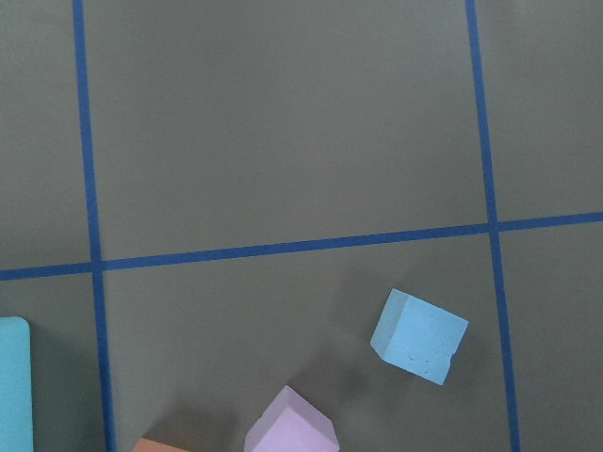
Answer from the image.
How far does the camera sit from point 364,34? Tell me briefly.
Somewhere near 425 millimetres.

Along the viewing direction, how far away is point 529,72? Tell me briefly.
Approximately 436 millimetres.

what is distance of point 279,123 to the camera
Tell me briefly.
About 421 millimetres.

